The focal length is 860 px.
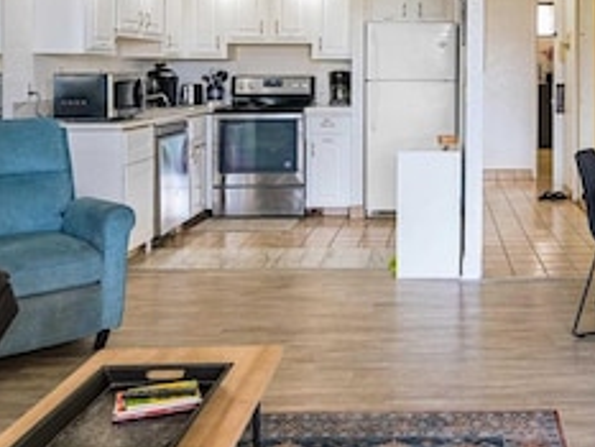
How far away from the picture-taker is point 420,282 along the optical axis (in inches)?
208

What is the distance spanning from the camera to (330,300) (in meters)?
4.92

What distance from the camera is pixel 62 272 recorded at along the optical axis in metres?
3.98

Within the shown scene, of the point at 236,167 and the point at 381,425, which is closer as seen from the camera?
the point at 381,425

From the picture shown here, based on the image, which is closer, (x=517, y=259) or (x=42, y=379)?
(x=42, y=379)

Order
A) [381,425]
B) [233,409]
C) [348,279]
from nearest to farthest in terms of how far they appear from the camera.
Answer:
[233,409] < [381,425] < [348,279]

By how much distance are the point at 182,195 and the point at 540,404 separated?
444 centimetres

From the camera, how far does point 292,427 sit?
124 inches

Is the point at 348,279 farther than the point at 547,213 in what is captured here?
No

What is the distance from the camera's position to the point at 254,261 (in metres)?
6.03

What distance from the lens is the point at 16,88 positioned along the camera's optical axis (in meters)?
6.06

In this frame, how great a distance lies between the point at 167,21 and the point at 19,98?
195 cm

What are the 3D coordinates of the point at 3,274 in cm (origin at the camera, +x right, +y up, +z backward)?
(-98, -17, -328)

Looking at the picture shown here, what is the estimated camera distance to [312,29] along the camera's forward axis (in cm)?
792

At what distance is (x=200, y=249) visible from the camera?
6571mm

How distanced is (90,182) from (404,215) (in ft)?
6.91

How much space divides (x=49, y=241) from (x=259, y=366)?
2.02 meters

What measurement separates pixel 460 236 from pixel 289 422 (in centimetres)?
252

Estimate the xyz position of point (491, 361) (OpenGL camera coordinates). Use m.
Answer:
(0.85, -0.61, -3.72)

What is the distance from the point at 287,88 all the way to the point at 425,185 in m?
3.06

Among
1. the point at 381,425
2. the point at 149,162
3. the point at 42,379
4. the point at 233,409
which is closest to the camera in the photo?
the point at 233,409

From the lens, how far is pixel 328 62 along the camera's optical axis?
322 inches

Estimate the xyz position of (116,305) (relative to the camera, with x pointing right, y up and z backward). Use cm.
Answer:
(-78, -36, -416)
